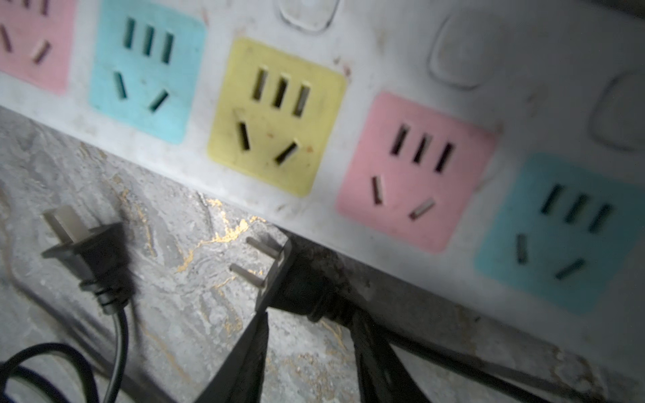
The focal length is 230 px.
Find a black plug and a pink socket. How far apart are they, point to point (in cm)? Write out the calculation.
Black plug: pixel (296, 276), depth ~ 9.1 cm
Pink socket: pixel (415, 170), depth ~ 6.2 cm
Offset in the image plane ~ 5.0 cm
Depth offset = 9.1 - 6.2 = 2.9 cm
Straight-line distance = sqrt(offset in the image plane**2 + depth offset**2) = sqrt(5.0**2 + 2.9**2) = 5.8 cm
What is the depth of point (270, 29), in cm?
6.0
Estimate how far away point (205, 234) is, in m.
0.106
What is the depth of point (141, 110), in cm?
6.8
